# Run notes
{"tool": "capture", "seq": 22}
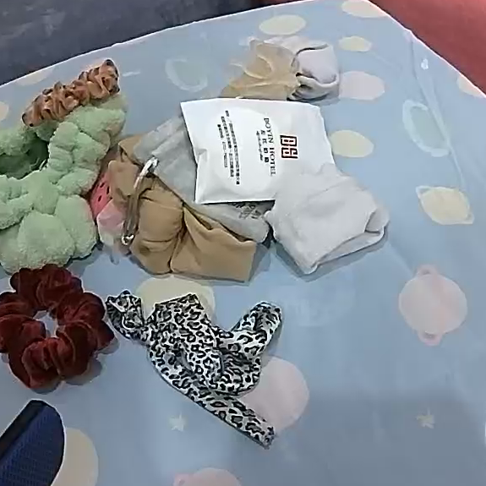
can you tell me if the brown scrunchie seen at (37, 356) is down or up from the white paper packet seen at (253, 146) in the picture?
down

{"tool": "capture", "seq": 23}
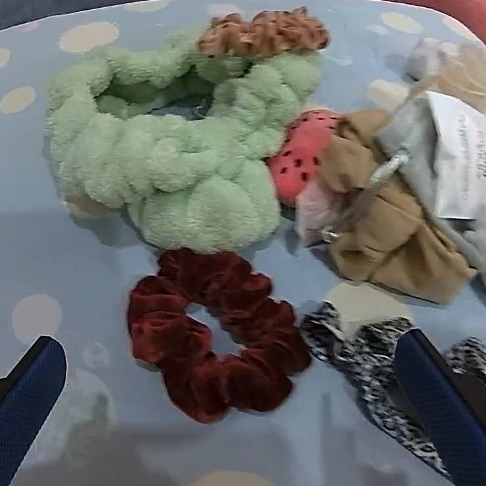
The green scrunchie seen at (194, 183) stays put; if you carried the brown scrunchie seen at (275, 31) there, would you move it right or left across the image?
left

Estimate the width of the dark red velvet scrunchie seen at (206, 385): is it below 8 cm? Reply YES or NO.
YES

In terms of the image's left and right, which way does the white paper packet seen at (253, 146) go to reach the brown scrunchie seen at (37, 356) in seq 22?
left

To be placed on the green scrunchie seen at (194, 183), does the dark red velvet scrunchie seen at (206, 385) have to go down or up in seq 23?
up

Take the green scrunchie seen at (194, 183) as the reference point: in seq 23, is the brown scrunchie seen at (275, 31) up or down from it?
up

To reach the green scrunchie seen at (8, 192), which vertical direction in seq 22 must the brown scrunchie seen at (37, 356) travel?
up

